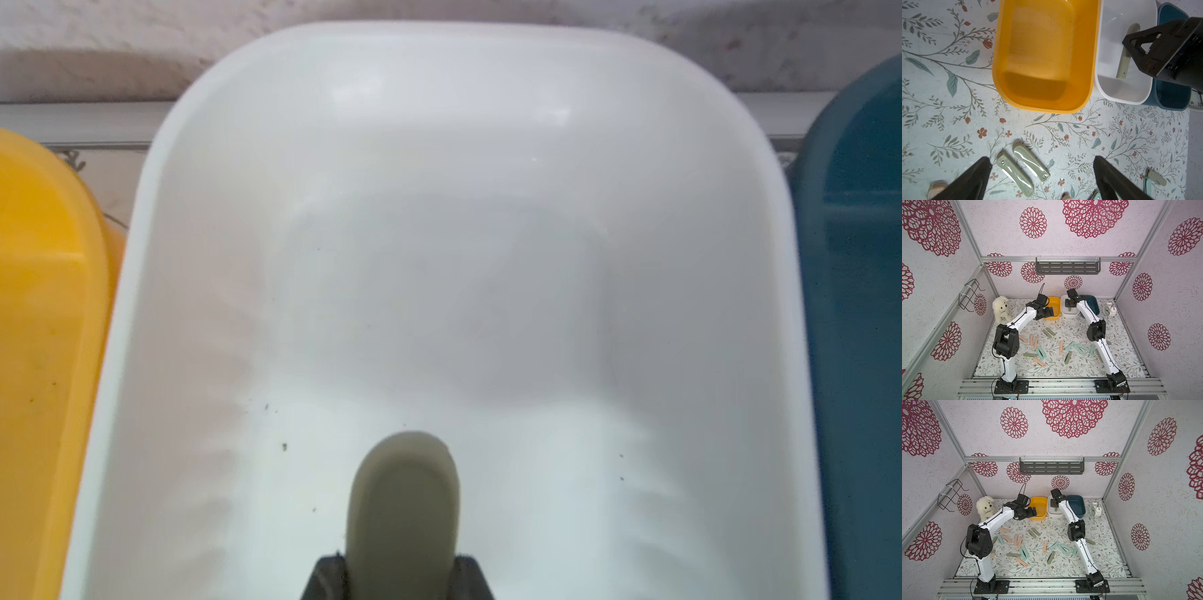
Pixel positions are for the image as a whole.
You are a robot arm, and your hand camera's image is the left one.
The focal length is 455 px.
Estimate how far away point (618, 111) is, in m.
0.13
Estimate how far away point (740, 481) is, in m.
0.11
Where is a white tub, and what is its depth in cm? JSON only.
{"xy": [455, 106], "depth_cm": 14.9}
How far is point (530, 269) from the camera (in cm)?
17.5
